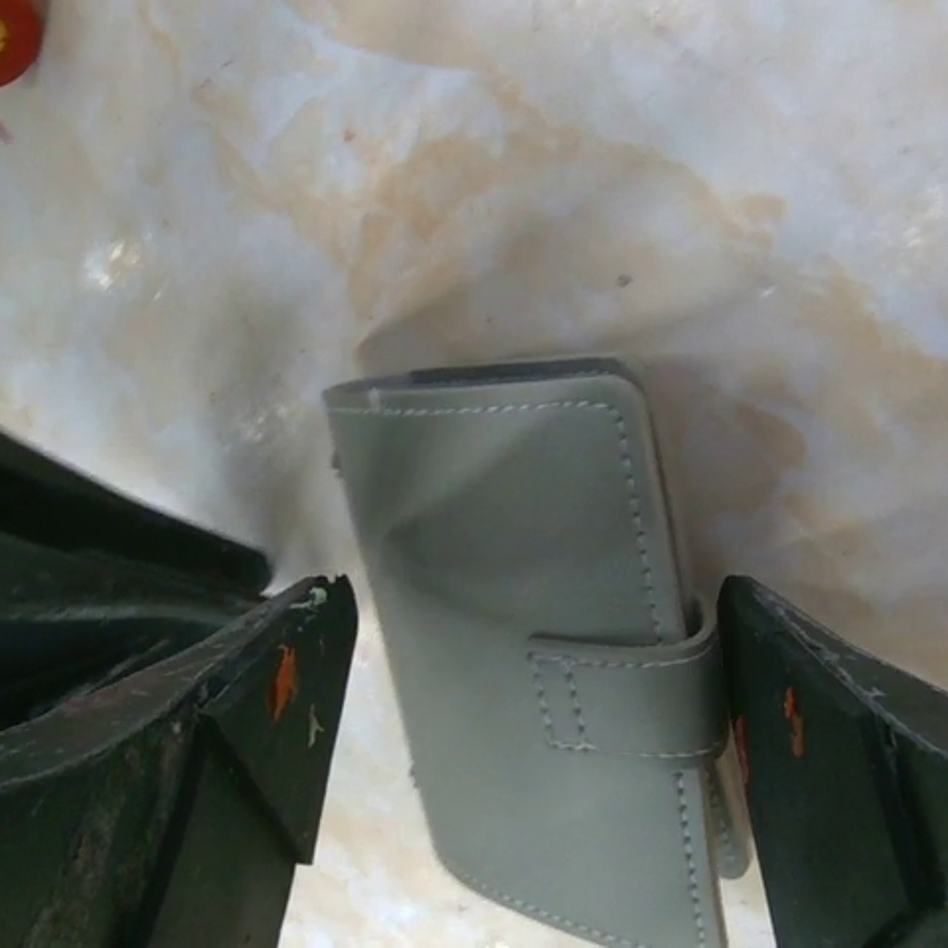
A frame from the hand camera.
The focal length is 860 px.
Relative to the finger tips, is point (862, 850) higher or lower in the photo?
lower
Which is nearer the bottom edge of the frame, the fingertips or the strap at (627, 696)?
the strap at (627, 696)
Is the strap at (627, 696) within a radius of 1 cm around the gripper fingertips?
no
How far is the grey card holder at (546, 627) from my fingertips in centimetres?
1
